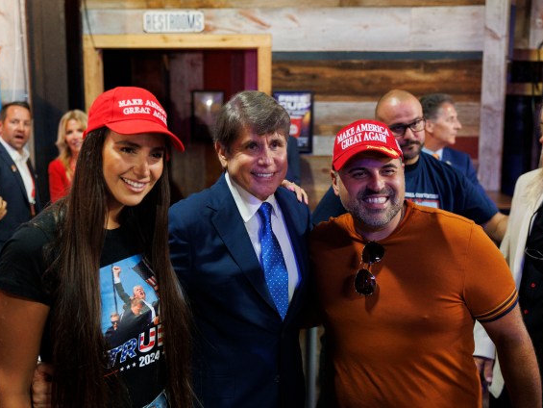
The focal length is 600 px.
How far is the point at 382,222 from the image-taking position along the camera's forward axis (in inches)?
67.3

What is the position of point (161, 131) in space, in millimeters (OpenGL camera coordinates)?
(-265, 176, -1448)

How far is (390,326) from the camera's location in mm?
1670

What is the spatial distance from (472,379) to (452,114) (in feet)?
9.09

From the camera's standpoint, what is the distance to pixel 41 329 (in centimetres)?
134

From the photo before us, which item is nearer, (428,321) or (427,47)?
(428,321)

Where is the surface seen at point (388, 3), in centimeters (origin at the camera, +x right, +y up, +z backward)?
(96, 165, -494)

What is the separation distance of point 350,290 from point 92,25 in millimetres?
4214

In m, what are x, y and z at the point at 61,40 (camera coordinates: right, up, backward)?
(-1.72, 1.33, -4.88)

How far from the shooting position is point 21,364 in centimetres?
133

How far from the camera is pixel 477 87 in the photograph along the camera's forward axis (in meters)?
5.00

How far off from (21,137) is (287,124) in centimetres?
264

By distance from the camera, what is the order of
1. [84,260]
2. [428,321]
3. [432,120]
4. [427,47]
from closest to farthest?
[84,260], [428,321], [432,120], [427,47]

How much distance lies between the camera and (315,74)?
5.06 metres

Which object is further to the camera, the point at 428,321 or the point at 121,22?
the point at 121,22

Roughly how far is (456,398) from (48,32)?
436 cm

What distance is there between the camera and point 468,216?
2.67 metres

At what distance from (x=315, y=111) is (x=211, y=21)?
1155 millimetres

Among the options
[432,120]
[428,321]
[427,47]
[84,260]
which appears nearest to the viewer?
[84,260]

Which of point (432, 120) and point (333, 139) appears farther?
point (333, 139)

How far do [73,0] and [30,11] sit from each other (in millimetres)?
413

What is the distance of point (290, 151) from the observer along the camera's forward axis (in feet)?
15.4

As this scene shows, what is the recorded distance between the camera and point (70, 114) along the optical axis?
450cm
